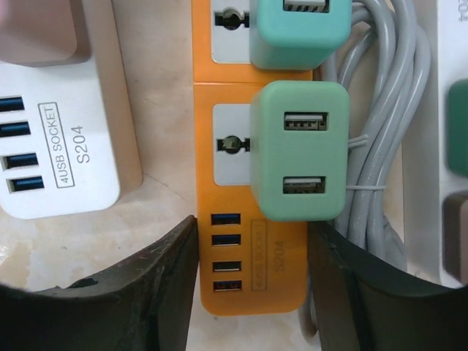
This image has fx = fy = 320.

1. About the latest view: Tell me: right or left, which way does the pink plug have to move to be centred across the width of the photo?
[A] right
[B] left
[A]
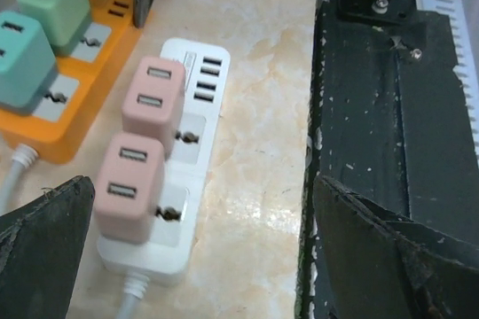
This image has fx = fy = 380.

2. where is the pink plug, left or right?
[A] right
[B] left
[B]
